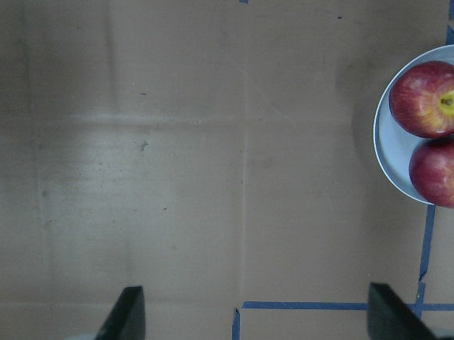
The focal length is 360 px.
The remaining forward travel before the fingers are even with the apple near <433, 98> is 20 cm.
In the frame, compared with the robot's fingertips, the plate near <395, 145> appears higher.
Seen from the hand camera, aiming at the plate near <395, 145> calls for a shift up.
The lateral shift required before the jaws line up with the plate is 18 cm right.
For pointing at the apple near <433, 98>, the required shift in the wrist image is up.
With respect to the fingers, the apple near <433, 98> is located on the right.
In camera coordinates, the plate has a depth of 43 cm.
